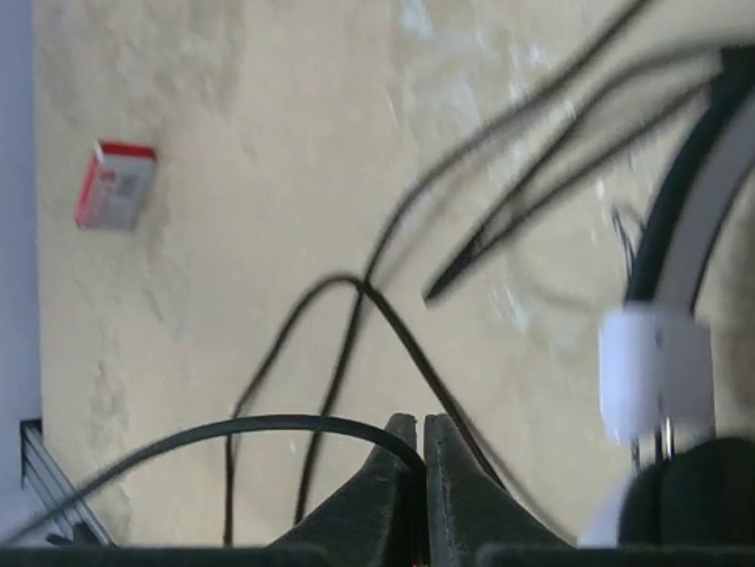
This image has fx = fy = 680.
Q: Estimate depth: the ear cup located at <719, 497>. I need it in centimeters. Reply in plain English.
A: Maybe 14.6 cm.
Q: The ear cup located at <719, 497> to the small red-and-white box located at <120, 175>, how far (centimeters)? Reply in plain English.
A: Approximately 45.6 cm.
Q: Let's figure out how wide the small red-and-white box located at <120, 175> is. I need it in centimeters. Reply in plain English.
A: My estimate is 4.2 cm.
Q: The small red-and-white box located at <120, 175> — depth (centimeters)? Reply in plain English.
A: It's 47.0 cm away.
